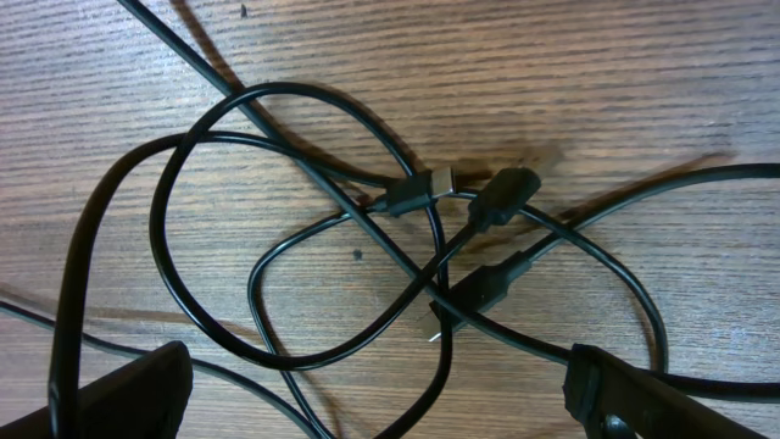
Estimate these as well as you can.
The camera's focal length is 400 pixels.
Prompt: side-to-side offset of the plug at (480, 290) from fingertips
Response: right 0.030 m

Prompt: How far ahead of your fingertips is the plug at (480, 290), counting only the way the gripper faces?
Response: 0.035 m

